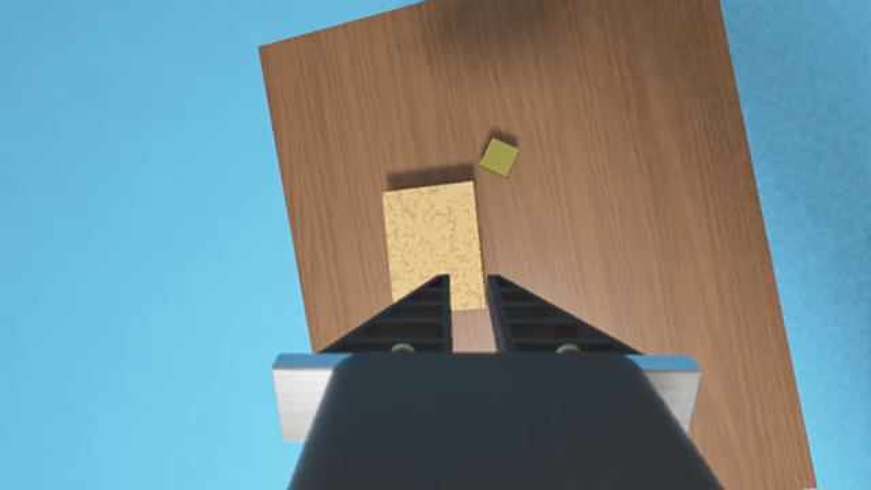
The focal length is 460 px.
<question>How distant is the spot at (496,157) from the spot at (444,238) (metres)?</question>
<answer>around 0.08 meters</answer>
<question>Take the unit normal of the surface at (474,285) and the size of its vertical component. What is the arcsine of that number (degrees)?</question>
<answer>around 90°</answer>
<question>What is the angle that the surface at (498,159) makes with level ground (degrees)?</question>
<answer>around 0°</answer>
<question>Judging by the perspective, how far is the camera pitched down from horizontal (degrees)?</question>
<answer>around 81°</answer>
